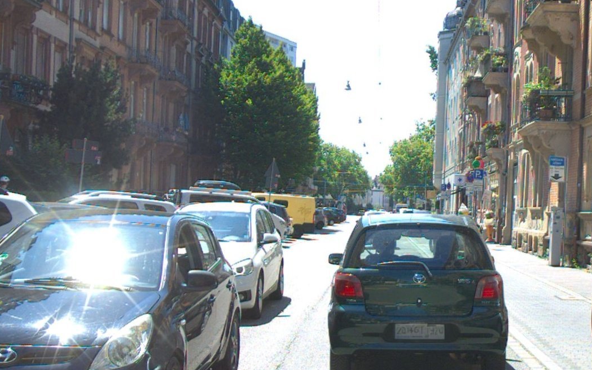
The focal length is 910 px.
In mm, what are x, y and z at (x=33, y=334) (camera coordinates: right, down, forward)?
(-1618, 880, 5767)

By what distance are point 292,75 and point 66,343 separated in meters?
59.5

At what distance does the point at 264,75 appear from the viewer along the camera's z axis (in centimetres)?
6235

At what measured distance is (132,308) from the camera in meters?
6.04

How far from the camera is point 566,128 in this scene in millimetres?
28046

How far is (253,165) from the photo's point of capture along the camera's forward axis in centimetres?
6437

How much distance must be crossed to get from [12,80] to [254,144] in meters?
32.8

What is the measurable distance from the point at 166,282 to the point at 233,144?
61439 millimetres

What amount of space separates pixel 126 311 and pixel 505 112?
135ft

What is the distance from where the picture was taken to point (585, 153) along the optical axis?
26.5 m

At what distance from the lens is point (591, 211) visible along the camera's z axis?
2499 cm

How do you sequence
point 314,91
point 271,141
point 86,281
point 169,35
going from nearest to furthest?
point 86,281, point 169,35, point 271,141, point 314,91

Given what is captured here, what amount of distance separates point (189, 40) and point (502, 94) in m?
26.8

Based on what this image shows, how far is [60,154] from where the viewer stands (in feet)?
107

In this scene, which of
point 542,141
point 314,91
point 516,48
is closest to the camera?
point 542,141

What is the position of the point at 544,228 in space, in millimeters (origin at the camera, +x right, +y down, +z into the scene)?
(8897, 1487, 31964)

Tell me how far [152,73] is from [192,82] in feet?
46.9

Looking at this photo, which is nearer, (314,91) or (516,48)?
(516,48)

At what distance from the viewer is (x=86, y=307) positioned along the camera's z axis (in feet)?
18.8

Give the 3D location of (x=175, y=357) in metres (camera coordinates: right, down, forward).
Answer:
(-0.79, 1.09, 6.07)

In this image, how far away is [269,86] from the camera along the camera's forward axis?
62093 mm

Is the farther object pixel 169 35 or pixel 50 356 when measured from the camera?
pixel 169 35
